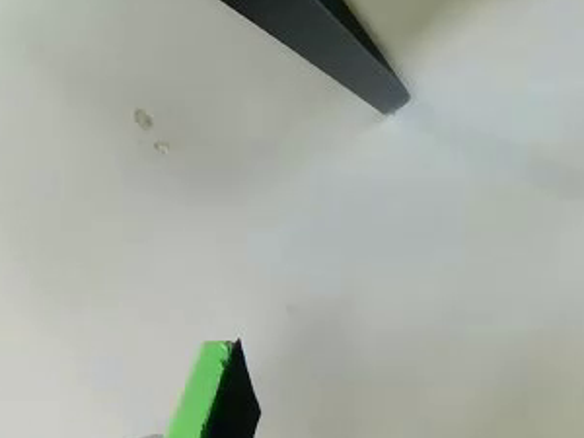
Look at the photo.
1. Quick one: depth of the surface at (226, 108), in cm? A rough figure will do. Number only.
26
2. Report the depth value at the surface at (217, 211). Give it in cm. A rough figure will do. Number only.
26
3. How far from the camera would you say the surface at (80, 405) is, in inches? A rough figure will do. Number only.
11
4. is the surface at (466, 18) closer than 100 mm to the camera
no
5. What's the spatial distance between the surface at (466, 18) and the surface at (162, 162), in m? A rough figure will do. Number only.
0.13
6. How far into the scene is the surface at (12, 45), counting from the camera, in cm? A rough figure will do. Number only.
29
